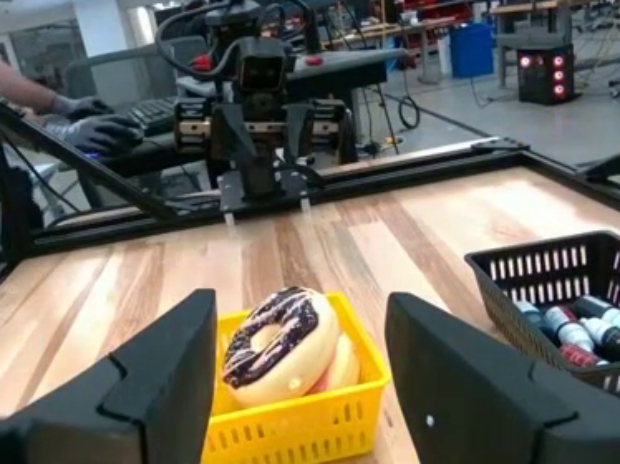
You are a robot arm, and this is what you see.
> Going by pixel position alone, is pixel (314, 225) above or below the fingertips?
Pixel (314, 225) appears above the fingertips in the photo.
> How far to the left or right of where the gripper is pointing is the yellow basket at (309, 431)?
The horizontal offset in the image from the tool tip to the yellow basket at (309, 431) is 2.1 centimetres to the right.
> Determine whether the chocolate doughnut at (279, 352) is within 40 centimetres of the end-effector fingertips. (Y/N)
Y
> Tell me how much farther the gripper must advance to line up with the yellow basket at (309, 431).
The forward offset of the yellow basket at (309, 431) from the gripper's fingertips along the tool axis is 14.5 centimetres.
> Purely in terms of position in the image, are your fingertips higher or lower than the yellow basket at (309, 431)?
In the image, the fingertips appear higher than the yellow basket at (309, 431).
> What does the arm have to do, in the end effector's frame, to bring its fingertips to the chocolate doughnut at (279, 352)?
The fingertips will meet the chocolate doughnut at (279, 352) after a gripper-frame move of 0.4 centimetres to the right, 12.1 centimetres down and 16.4 centimetres forward.
